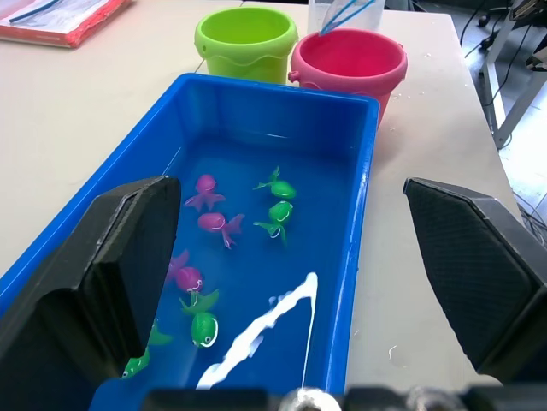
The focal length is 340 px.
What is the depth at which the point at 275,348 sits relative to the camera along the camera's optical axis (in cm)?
22.1

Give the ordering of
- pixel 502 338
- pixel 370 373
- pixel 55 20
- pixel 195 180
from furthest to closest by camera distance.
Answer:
pixel 55 20 → pixel 195 180 → pixel 370 373 → pixel 502 338

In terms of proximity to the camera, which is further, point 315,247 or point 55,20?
point 55,20

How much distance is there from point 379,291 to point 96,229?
0.225 meters

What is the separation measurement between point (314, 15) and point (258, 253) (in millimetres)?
307

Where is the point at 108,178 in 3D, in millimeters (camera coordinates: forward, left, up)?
(244, 121, 19)

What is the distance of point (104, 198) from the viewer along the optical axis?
7.2 cm

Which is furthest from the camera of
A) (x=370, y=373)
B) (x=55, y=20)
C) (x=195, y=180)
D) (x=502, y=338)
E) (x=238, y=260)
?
(x=55, y=20)

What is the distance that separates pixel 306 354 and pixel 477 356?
0.165 metres

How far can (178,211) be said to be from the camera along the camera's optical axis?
0.323 ft

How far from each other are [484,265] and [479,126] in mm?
403

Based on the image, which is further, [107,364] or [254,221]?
[254,221]

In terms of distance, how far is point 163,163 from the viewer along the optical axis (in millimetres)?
307

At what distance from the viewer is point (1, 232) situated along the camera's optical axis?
1.025 feet

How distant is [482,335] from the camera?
0.069 meters

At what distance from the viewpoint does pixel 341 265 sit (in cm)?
19.8

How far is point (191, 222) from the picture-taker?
11.52 inches

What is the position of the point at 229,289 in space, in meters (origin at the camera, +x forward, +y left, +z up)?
(0.247, 0.032, -0.062)

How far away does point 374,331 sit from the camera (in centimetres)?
23.1

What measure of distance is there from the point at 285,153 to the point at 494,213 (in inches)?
11.06

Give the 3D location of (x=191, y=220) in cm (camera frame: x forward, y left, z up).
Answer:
(29.4, 7.2, -1.4)

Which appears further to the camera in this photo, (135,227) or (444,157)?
(444,157)

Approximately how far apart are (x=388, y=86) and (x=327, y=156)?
0.274ft
